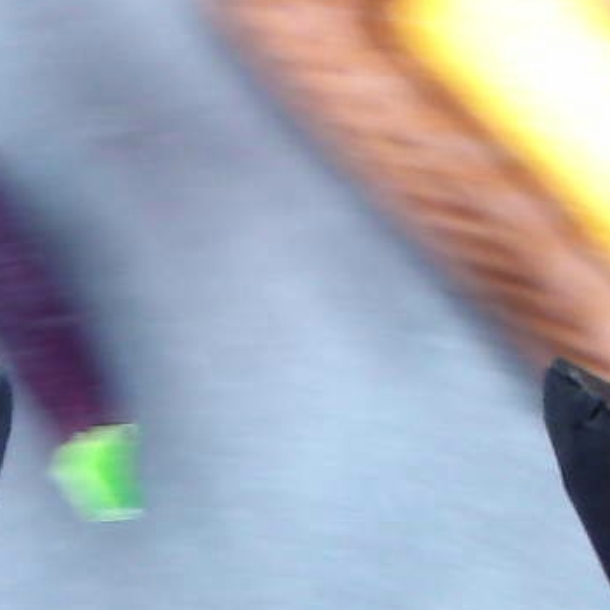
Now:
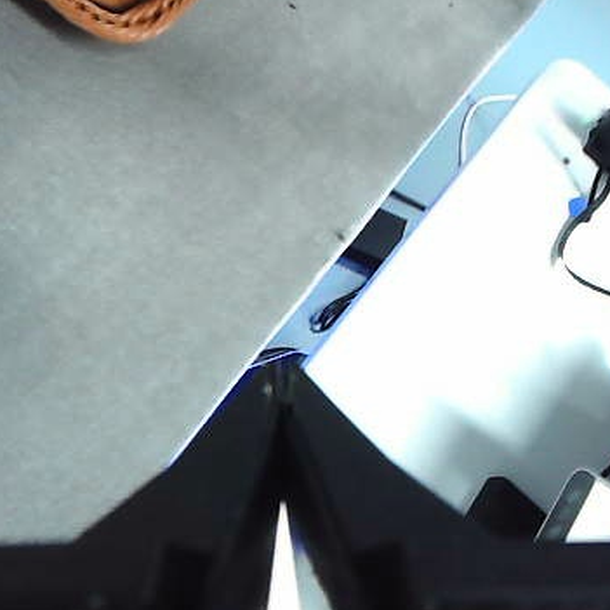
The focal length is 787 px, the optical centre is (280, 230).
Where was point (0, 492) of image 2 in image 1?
out of view
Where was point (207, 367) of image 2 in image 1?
out of view
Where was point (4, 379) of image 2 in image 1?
out of view
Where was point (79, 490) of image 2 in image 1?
out of view
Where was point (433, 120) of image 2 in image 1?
out of view
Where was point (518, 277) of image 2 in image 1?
out of view
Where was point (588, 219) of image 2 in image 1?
out of view
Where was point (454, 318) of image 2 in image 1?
out of view
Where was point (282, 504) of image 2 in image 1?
on the gripper
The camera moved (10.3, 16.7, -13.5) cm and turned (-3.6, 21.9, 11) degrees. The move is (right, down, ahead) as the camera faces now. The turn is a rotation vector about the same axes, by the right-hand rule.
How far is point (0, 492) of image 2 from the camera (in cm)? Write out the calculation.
Same point in image 1: out of view, so can't triangulate
Depth ≈ 38.8 cm
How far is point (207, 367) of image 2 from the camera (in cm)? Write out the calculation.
Same point in image 1: out of view, so can't triangulate
Depth ≈ 44.0 cm
